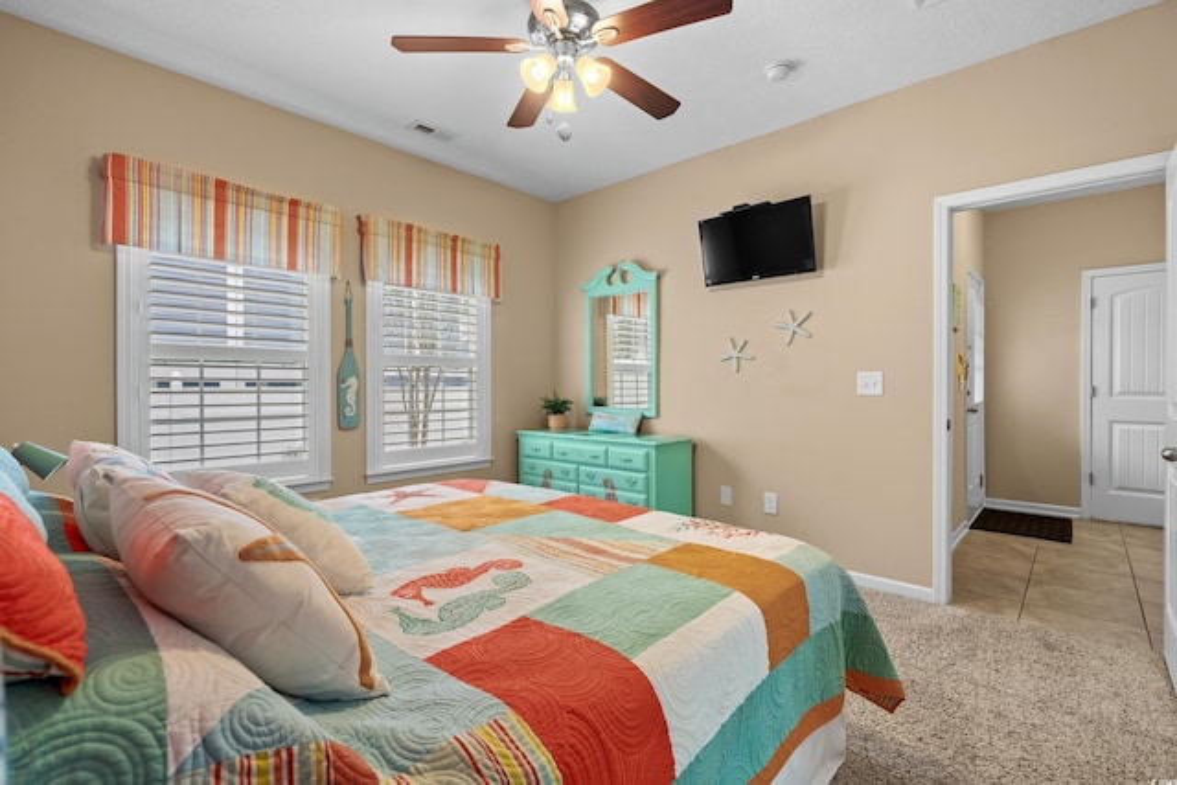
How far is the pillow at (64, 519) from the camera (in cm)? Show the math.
Endpoints: (33, 491), (90, 553)
True size ≈ 19.8 cm
Apparent size = √((90 − 33)² + (553 − 491)²) = 84 px
Focal length ≈ 560 px
Distance = focal length × true size / apparent size = 560 × 19.8 / 84 = 132.0 cm
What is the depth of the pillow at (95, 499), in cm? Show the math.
Endpoints: (152, 463), (91, 551)
True size ≈ 21.9 cm
Apparent size = √((152 − 91)² + (551 − 463)²) = 107 px
Distance = focal length × true size / apparent size = 560 × 21.9 / 107 = 114.6 cm
